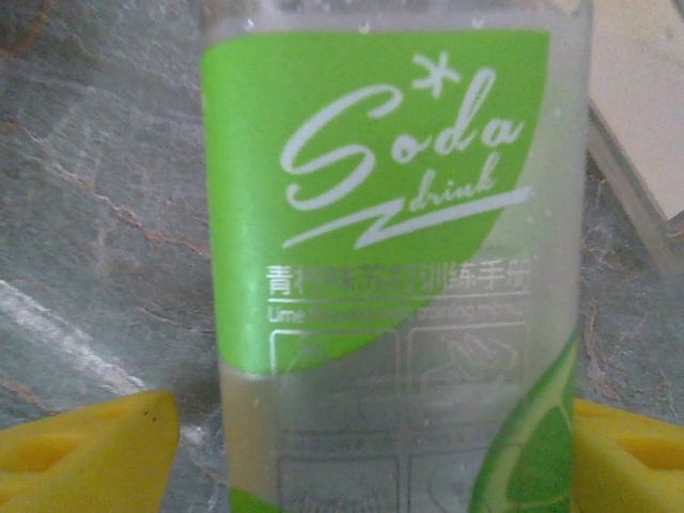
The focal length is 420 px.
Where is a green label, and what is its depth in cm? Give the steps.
Location: (367, 154)
Edges: (210, 204), (527, 199)
Apparent size = sqrt((527 - 210)^2 + (204 - 199)^2) = 317 px
Actual size ≈ 4.8 cm
Distance = focal length * actual size / apparent size = 420 * 4.8 / 317 = 6.4 cm
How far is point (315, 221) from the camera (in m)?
0.060
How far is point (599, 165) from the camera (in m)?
0.110
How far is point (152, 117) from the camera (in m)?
0.101
